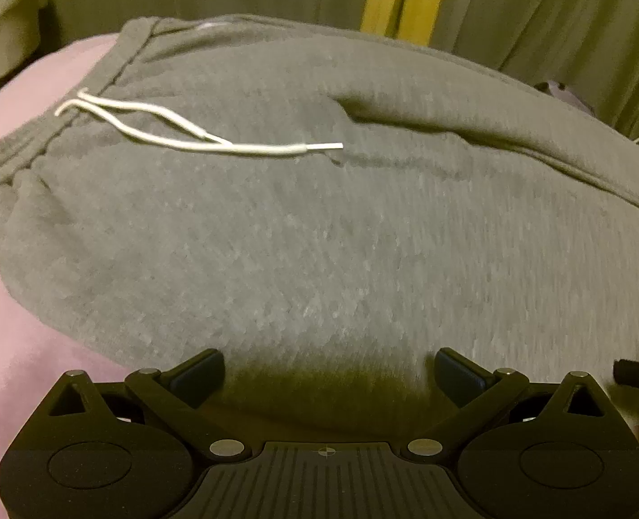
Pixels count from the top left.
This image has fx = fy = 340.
Query: Give me the depth of the grey pants near (324, 242). I need it in centimetres. Reply in plain English.
Result: Approximately 17.6 cm.
Query: What's the camera depth reading for the point at (127, 32) in centimetres? Reply in plain English.
Result: Around 28.1 cm.
Query: Could you work out the distance between the point at (568, 346) and the grey pants near (324, 242) in centimetres? Reply in plain English.
Result: ~16.6 cm
Query: Tell me the distance between the camera and the point at (568, 346). I need it in centimetres. Reply in plain English.
Result: The point at (568, 346) sits about 16.2 cm away.
